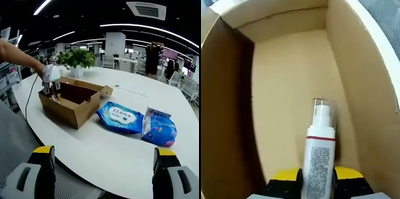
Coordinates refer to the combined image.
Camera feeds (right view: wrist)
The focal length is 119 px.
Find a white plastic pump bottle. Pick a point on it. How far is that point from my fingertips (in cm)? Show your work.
Where the fingertips would meet: pixel (315, 161), depth: about 12.4 cm
White plastic pump bottle: pixel (318, 167), depth: about 9.9 cm
Forward = object depth - fingertip depth = 9.9 - 12.4 = -2.5 cm
Right of the fingertips: about 0.3 cm
Down from the fingertips: about -0.4 cm
Distance = sqrt(forward^2 + right^2 + down^2) = sqrt((-2.5)^2 + 0.3^2 + (-0.4)^2) = 2.5 cm
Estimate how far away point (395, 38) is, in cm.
17.6
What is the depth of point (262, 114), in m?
0.140
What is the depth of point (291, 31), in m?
0.153
